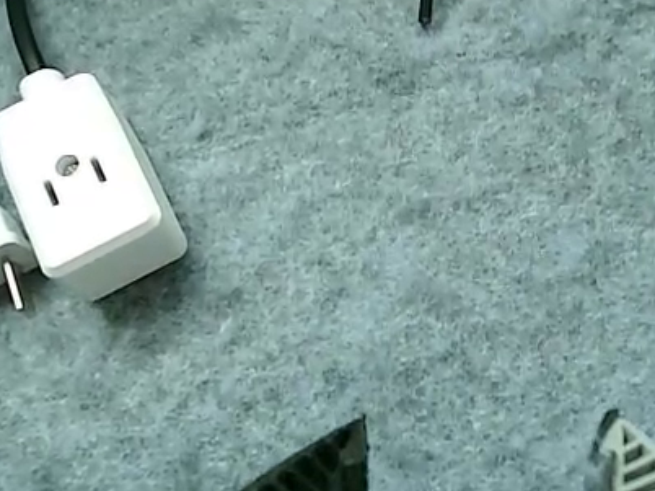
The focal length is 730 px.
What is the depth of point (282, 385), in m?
0.17
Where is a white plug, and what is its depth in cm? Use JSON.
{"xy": [101, 224], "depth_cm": 16.5}
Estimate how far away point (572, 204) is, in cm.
18.0
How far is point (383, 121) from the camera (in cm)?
18.9
